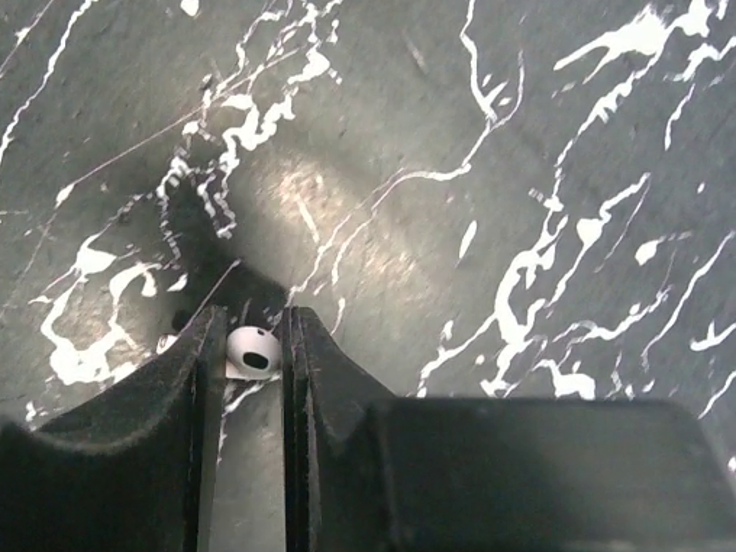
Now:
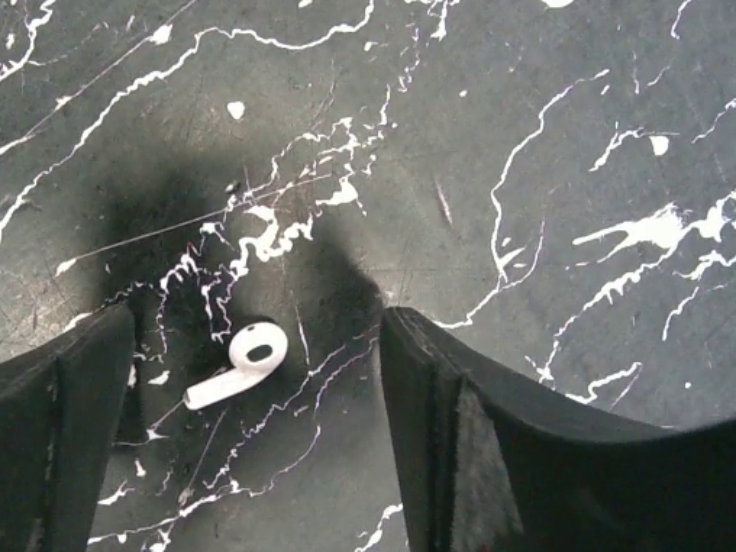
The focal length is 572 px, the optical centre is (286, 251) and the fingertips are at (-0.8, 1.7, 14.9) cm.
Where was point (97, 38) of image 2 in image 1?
out of view
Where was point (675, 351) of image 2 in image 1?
[682, 156]
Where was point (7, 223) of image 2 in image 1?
[0, 164]
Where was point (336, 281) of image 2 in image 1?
[328, 154]
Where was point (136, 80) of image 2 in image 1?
out of view
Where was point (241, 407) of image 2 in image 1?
[262, 296]
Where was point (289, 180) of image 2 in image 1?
[258, 64]
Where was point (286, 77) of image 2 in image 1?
out of view
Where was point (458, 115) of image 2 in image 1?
out of view
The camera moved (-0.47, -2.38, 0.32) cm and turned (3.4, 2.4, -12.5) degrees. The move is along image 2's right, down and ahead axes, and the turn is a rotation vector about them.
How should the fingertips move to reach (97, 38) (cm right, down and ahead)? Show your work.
Match in image 1: out of view, so can't triangulate
Depth ≈ 14.5 cm
Right of the camera = (x - centre x) · depth / focal length = (97 - 286) · 14.5 / 572 = -4.8 cm
Down from the camera = (y - centre y) · depth / focal length = (38 - 251) · 14.5 / 572 = -5.4 cm
From the fingertips = (right, down, depth) - fingertips = (-4.8, -5.4, 14.5) - (-0.8, 1.7, 14.9) = (-4.0, -7.1, -0.4) cm
Would closing now pinch that exact spot? no
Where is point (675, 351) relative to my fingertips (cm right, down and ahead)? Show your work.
Match in image 1: (682, 156)
Lens distortion: small
Without the rotation = (682, 156) rotated by (-3.4, -2.4, 12.5) degrees = (653, 275)
Parallax in y = 275 - 351 = -76 px
Pixels from centre = 275 - 251 = 24 px
Depth = (focal length · move down - pixels from centre · move ahead) / parallax = (572 · (-2.38) - 24 · 0.32) / (-76) = (-1361.36 - 7.68) / (-76) = -1369.04 / (-76) = 18.0 cm
Right of the camera ≈ 12.4 cm
Down from the camera ≈ 3.2 cm
From the fingertips = (right, down, depth) - fingertips = (12.4, 3.2, 18.0) - (-0.8, 1.7, 14.9) = (13.2, 1.5, 3.1) cm
Would closing now pinch that exact spot? no
